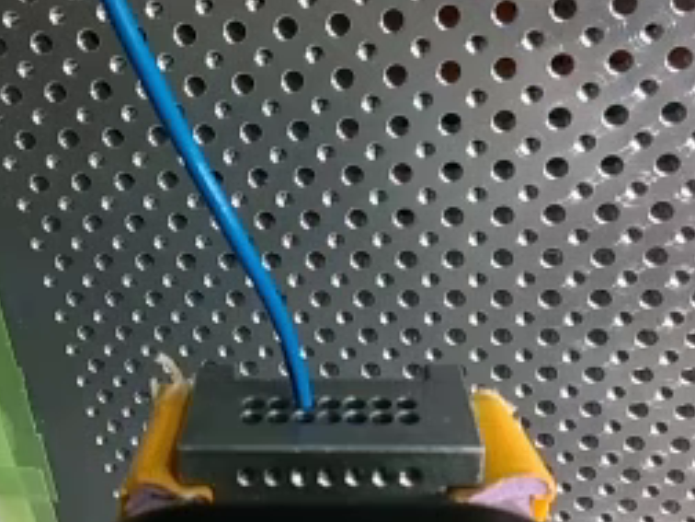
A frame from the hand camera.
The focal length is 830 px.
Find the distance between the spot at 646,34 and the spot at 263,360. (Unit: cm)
It comes to 21.8 cm.

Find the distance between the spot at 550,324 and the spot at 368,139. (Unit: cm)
It comes to 11.6 cm.

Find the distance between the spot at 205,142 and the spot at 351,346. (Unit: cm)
It comes to 11.6 cm.

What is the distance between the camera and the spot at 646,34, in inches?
Around 11.9 in.

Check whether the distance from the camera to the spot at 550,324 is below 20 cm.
no

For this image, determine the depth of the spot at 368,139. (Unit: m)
I'd estimate 0.335 m.

